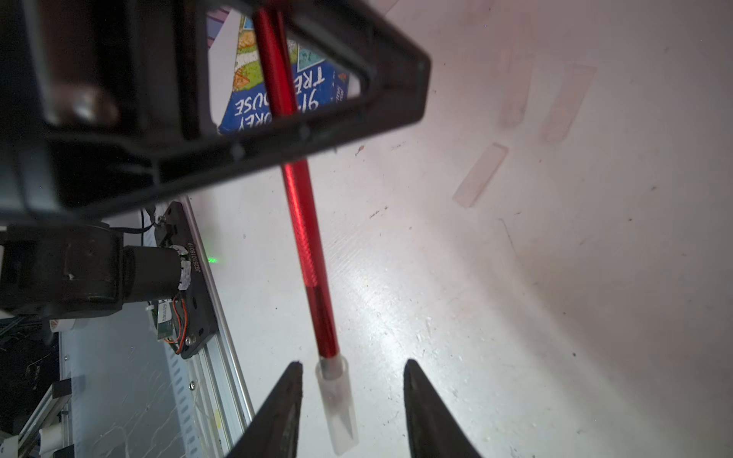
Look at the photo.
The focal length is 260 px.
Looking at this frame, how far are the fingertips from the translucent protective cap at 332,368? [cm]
About 1.4 cm.
